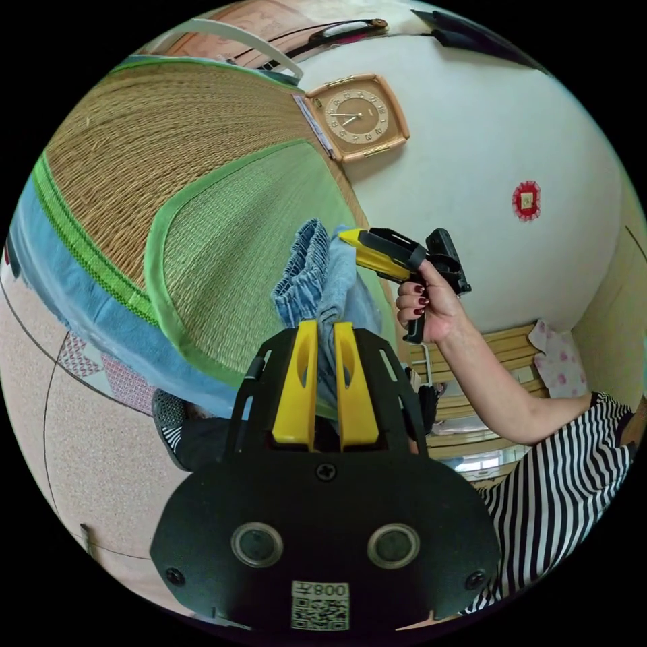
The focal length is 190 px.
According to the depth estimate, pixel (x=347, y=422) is 2.7 inches from the camera.
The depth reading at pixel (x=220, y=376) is 6.6 inches.
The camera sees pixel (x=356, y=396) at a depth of 3.0 inches.
